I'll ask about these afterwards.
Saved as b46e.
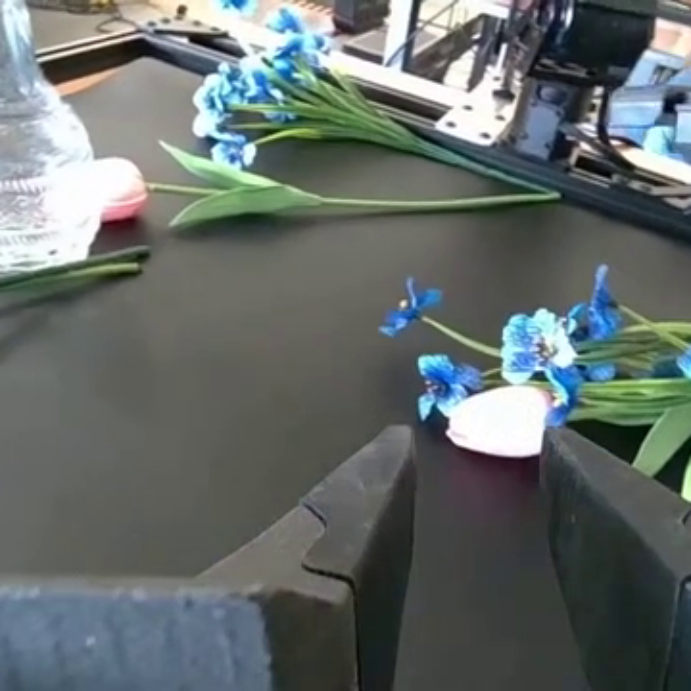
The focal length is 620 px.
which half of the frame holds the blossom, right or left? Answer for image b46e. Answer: Right.
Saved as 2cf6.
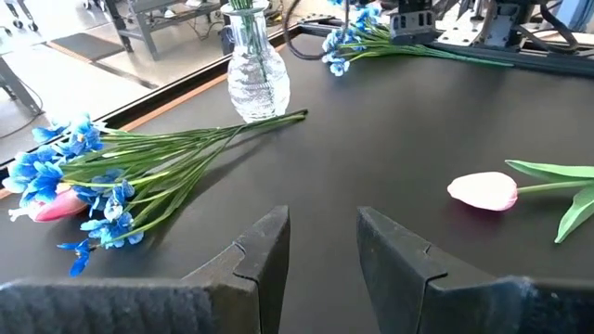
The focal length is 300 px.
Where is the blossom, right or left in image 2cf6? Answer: Left.
